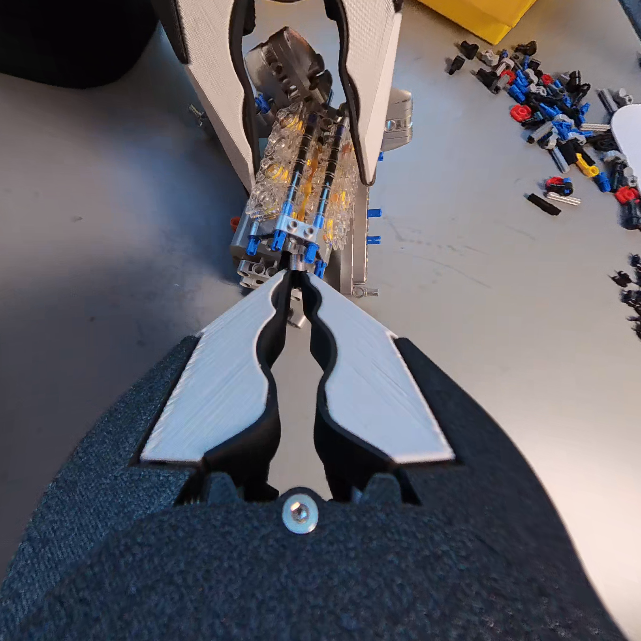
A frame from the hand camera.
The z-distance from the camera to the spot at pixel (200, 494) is 0.060 metres.
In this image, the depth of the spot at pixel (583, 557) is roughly 0.191 metres.
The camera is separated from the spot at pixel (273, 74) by 0.149 metres.
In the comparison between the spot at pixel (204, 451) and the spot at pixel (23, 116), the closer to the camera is the spot at pixel (204, 451).
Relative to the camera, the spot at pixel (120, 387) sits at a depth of 0.180 metres.
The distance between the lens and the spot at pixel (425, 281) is 0.221 metres.
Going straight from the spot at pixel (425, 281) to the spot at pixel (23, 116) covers 0.315 metres.
